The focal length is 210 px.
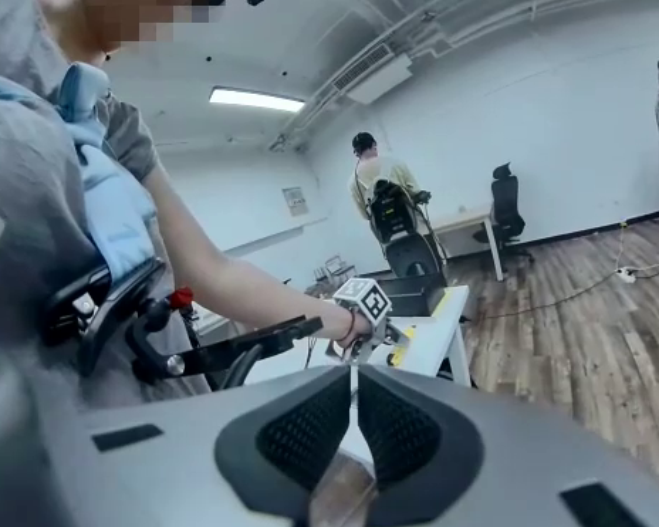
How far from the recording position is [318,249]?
4.126 metres

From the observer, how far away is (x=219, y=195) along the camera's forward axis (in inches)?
119.17

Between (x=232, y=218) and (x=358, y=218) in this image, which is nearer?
(x=232, y=218)

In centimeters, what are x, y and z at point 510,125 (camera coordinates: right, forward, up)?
(221.6, 184.3, 173.9)

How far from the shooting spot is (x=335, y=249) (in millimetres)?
4405

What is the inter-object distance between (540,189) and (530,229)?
538 mm

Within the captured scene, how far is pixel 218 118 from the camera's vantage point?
259.4cm

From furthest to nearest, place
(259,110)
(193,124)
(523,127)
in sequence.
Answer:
1. (259,110)
2. (193,124)
3. (523,127)

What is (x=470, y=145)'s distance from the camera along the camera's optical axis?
89.61 inches

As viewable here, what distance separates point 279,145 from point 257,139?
0.528 metres

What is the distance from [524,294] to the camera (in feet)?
4.647

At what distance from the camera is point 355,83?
229.5 cm

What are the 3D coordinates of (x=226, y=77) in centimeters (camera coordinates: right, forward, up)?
(-128.4, 197.7, 219.1)

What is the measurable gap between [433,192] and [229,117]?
3.219 m

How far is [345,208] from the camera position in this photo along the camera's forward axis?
4.022 meters

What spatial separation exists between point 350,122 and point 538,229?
132.93 inches

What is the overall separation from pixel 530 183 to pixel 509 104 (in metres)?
1.060

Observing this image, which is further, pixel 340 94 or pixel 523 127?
pixel 340 94

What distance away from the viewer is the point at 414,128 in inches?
106.03

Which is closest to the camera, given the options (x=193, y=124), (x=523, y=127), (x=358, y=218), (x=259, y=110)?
(x=523, y=127)

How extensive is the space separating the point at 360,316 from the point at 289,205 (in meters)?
3.747

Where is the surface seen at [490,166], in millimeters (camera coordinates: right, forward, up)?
(2080, 2205, 1274)
